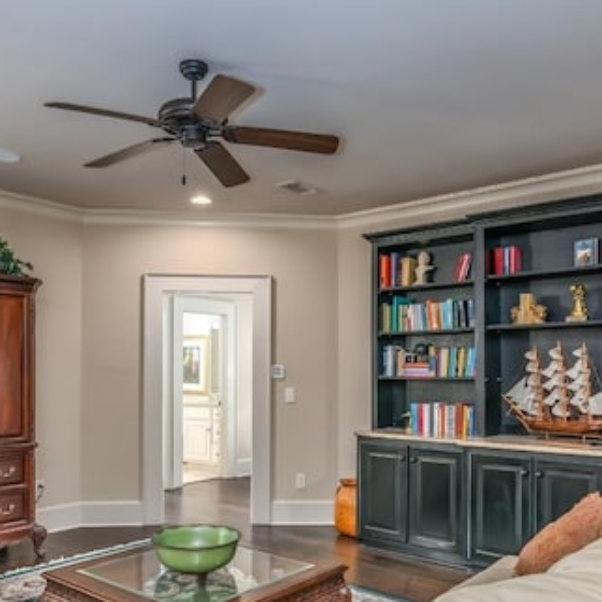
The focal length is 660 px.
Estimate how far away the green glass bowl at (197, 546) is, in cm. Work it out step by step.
Endpoints: (153, 547), (238, 547)
True size ≈ 32.0 cm
Apparent size = 238 - 153 = 85 px
Distance from the camera = focal length × true size / apparent size = 660 × 32.0 / 85 = 248.5 cm
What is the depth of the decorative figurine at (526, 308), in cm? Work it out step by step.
Endpoints: (510, 310), (547, 310)
True size ≈ 25.1 cm
Apparent size = 547 - 510 = 37 px
Distance from the camera = focal length × true size / apparent size = 660 × 25.1 / 37 = 447.7 cm
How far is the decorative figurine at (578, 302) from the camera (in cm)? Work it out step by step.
Endpoints: (581, 283), (576, 322)
True size ≈ 24.8 cm
Apparent size = √((581 - 576)² + (322 - 283)²) = 39 px
Distance from the camera = focal length × true size / apparent size = 660 × 24.8 / 39 = 419.7 cm
